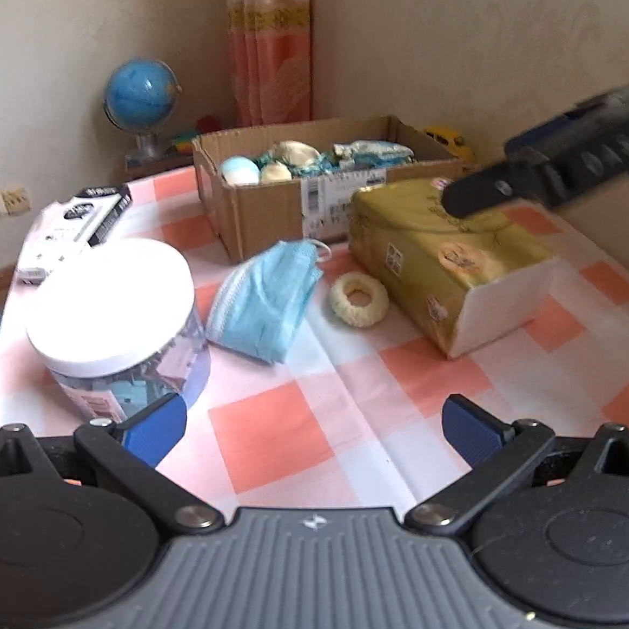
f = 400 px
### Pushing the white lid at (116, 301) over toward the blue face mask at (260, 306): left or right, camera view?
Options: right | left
right

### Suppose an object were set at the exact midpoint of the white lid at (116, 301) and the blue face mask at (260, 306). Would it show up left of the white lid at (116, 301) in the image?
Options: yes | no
no

